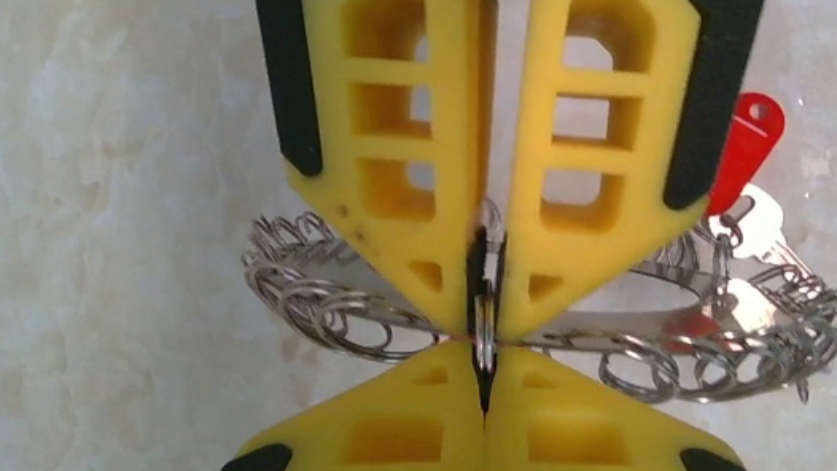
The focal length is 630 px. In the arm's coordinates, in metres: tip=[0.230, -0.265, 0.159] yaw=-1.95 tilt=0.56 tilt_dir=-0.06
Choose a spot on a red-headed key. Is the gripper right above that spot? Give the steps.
Red-headed key: pixel (766, 112)
Going straight down, the gripper lands at: (559, 271)
Gap right in the picture ≈ 0.071 m
Gap up in the picture ≈ 0.057 m
Picture right, in the arm's axes = (cos(yaw), sin(yaw)) = (cos(-1.95), sin(-1.95)) = (-0.370, -0.929)
Picture up, in the arm's axes = (-sin(yaw), cos(yaw)) = (0.929, -0.370)
Move = gap right × picture right + gap up × picture up = 0.071 × (-0.370, -0.929) + 0.057 × (0.929, -0.370) = (0.027, -0.087) m
Goal = tip + move = (0.230, -0.265) + (0.027, -0.087) = (0.257, -0.352) m
Length of the move = √(0.027² + (-0.087)²) = 0.091 m
Lined up (within 0.02 m)? 0.091 ≥ 0.02, so no
